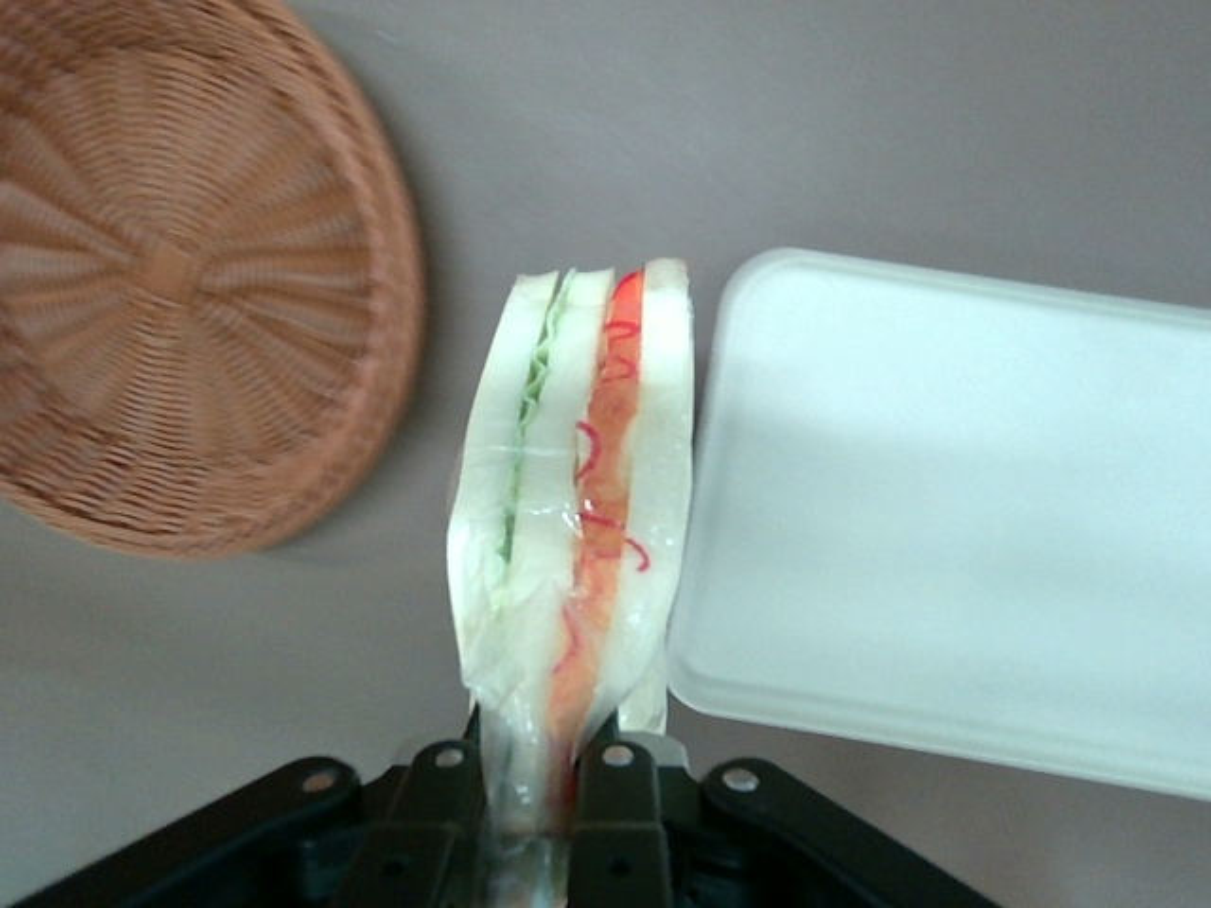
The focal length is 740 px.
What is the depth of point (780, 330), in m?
0.380
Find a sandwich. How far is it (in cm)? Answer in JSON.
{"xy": [576, 513], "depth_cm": 13.9}
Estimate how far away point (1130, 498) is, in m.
0.388
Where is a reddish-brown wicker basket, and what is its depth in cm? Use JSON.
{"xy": [178, 284], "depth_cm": 38.8}
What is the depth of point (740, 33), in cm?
35.1
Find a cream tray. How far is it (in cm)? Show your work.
Position in the image: (965, 513)
Edge pixels: (934, 751), (1004, 283)
Apparent span = √((1004 − 934)² + (751 − 283)²) = 473 px
True span ≈ 27.1 cm
Depth = focal length × true span ÷ apparent span = 740 × 27.1 ÷ 473 = 42.4 cm
